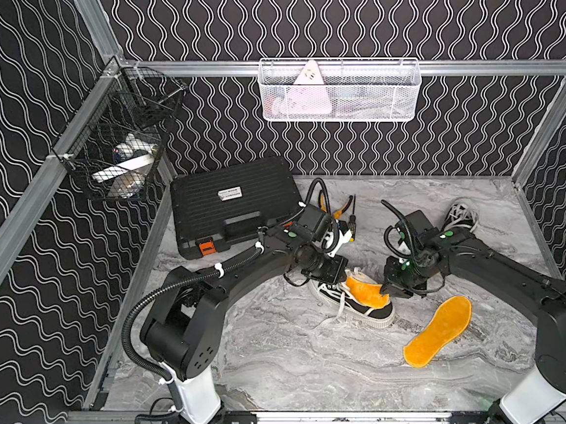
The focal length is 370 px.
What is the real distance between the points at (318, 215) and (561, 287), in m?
0.420
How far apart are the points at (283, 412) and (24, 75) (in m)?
0.825
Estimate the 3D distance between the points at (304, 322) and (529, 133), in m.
0.886
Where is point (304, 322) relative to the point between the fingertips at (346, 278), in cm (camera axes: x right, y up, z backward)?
-10.4, -11.6, -2.8
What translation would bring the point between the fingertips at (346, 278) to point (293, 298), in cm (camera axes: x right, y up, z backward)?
-13.5, -6.5, -7.3
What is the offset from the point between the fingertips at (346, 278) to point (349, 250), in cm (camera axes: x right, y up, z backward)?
1.7, 5.1, -16.0
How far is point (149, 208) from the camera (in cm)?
115.1
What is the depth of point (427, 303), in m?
0.950
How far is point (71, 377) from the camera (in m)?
0.792
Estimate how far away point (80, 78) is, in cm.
82.7
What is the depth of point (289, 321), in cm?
92.0
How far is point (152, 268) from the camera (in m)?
1.019
